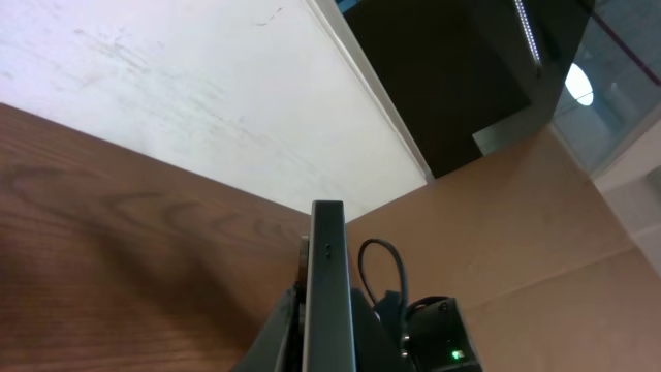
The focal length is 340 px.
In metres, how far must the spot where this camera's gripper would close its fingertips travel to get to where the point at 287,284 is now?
0.70

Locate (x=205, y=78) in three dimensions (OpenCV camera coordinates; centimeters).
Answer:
(-17.7, -15.0, 46.1)

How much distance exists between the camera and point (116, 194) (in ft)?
1.54

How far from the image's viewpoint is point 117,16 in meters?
0.35

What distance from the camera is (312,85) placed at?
0.55 metres

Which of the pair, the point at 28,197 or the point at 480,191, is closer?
the point at 28,197

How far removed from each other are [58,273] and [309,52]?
0.41 meters

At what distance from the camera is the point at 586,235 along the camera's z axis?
3.050ft

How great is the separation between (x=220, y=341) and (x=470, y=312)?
775 mm

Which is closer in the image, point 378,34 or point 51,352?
point 51,352

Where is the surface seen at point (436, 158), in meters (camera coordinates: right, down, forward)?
(0.343, -0.093, 1.116)

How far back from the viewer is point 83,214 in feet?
1.36

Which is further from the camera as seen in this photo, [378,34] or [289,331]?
[378,34]

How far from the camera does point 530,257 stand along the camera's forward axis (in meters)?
0.98

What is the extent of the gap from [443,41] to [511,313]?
775mm

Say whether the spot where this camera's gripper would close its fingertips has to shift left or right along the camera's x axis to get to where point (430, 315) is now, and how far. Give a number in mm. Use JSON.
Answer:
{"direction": "right", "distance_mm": 86}

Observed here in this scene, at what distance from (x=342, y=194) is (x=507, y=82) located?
53.9 centimetres

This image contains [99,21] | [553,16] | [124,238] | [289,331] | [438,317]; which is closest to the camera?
[289,331]

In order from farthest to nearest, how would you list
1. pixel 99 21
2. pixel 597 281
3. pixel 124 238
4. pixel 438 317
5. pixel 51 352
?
pixel 597 281 → pixel 124 238 → pixel 99 21 → pixel 51 352 → pixel 438 317

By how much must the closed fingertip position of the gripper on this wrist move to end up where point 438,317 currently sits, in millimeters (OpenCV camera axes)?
(93, 81, 196)

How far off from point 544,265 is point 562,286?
2.70 inches

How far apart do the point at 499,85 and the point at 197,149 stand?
2.465 ft

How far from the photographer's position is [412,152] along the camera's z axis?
0.94 metres

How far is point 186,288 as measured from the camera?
0.50 metres

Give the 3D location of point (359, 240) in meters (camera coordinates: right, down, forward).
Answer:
(0.098, 0.196, 1.228)

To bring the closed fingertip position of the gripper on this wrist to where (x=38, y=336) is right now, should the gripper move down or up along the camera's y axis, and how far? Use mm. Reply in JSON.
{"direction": "down", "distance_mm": 111}

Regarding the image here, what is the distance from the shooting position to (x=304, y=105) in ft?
1.93
